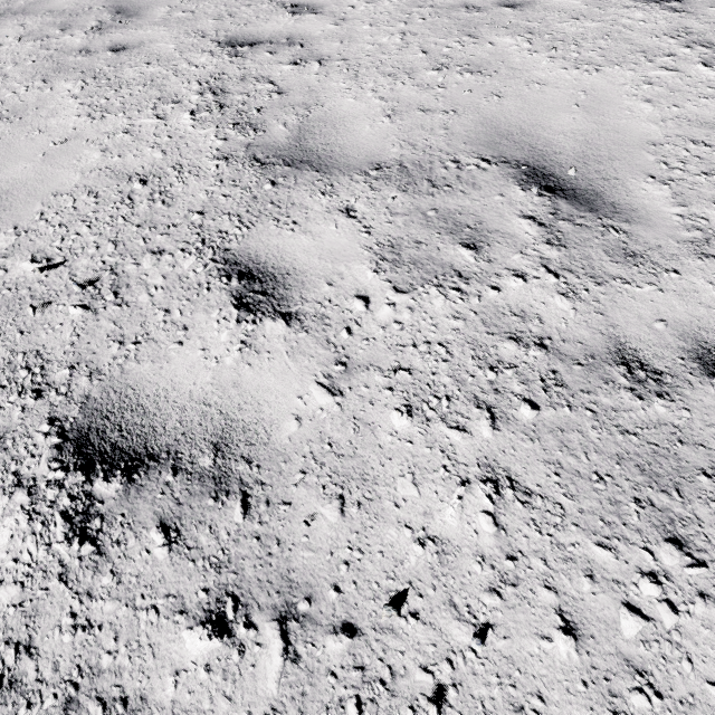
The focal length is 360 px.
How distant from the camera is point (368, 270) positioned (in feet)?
6.56

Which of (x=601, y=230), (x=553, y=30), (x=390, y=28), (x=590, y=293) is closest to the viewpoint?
(x=590, y=293)

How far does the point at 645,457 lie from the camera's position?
1.42 m

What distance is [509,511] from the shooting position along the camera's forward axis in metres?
1.36

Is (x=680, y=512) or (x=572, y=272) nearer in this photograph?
(x=680, y=512)

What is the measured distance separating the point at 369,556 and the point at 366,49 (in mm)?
4121

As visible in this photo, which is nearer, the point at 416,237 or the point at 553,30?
the point at 416,237

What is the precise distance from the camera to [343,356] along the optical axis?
1.74 m

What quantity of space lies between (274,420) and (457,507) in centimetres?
84

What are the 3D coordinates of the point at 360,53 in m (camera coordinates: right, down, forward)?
(0.03, -2.81, 3.30)

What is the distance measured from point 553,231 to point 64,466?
272 cm

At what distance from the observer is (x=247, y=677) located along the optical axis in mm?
1170

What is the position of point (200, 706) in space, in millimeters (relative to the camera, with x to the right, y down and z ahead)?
(-502, 1116, 1143)

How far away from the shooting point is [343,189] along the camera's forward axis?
2.36 metres

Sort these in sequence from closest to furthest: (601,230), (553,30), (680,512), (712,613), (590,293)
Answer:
(712,613) → (680,512) → (590,293) → (601,230) → (553,30)

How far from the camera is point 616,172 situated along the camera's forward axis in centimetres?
226

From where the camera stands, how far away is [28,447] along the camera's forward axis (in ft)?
5.28

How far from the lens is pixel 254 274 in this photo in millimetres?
2047

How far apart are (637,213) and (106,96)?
4.35m

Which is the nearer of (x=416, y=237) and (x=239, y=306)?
(x=239, y=306)

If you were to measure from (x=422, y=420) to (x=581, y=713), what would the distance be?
3.31 ft

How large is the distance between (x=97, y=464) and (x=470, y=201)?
2412 mm

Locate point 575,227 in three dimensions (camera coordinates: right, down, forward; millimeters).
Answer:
(1252, -746, 2049)
